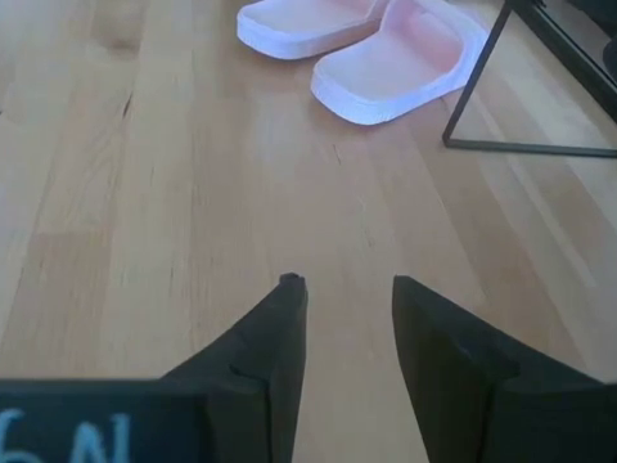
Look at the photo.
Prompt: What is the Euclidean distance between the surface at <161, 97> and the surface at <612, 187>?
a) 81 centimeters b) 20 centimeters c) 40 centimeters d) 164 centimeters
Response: c

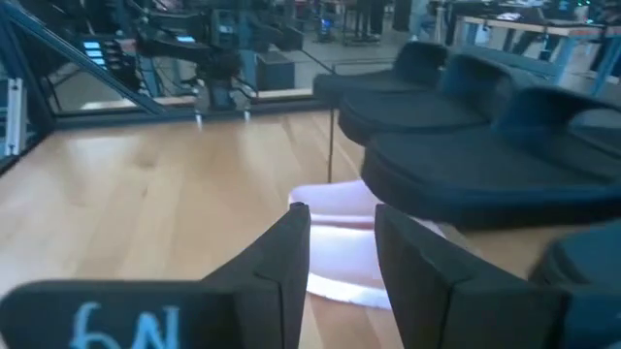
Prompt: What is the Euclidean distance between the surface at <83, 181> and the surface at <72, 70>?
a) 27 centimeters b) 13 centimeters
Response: a

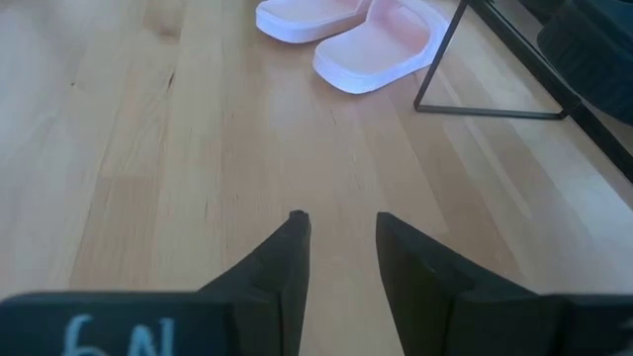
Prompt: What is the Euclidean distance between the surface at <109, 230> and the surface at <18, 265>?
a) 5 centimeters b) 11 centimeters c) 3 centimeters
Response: a

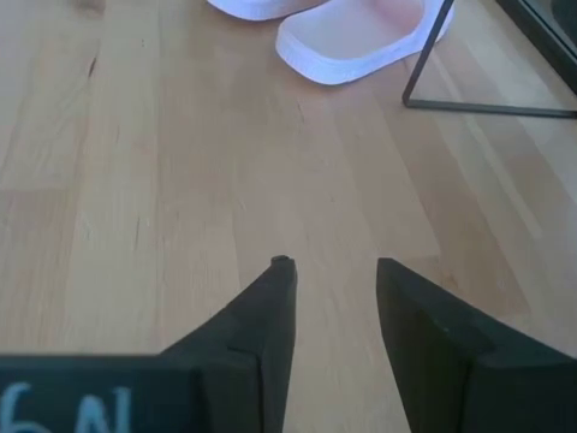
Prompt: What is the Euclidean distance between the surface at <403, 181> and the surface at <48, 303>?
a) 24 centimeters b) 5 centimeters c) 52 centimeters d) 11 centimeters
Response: a

